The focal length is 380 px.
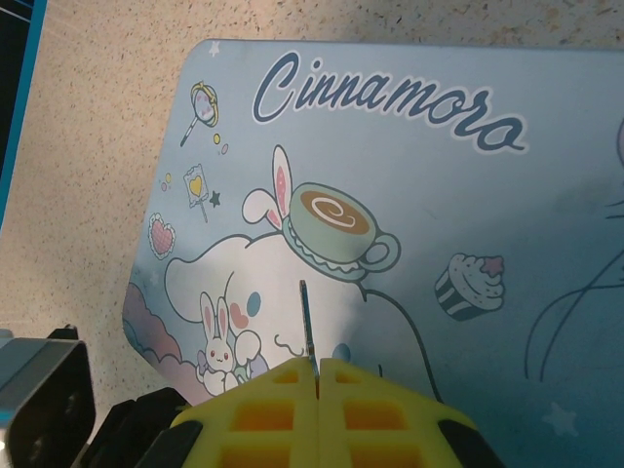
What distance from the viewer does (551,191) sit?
0.244ft

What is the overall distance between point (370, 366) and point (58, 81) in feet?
1.58

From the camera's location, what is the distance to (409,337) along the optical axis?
0.292 ft

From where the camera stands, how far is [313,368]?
3.37 inches

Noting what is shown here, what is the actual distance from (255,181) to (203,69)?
5.3 centimetres

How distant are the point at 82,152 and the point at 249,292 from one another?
0.34 m

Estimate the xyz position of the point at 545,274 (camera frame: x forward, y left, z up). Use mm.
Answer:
(74, -45, -7)

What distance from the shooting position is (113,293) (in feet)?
1.03

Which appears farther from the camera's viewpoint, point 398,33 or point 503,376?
point 398,33

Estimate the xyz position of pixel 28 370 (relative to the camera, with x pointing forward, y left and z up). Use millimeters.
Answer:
(118, 89, -42)

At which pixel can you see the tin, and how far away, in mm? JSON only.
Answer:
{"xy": [419, 185], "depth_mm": 91}

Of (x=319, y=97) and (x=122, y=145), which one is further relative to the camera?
(x=122, y=145)

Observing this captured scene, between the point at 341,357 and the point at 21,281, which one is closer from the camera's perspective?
the point at 341,357

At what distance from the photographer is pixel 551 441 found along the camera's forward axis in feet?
0.24

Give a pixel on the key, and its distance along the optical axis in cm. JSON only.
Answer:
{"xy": [307, 323], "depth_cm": 10.5}

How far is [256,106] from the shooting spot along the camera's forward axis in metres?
0.12

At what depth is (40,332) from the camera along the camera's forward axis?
39.5cm

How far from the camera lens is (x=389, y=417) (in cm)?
7.2

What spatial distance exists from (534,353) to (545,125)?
45mm
